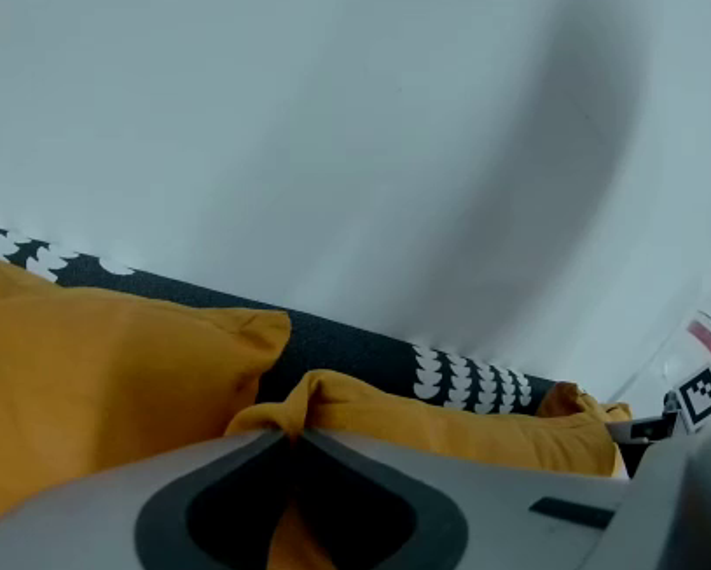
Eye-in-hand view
The distance from the camera to point x=507, y=145 exceeds that to point x=119, y=125 by 0.112 m.
The distance from the camera to point x=182, y=76 is 0.146 m.
When point x=182, y=72 and point x=140, y=278 are compared by distance to the camera, the closer is point x=182, y=72.
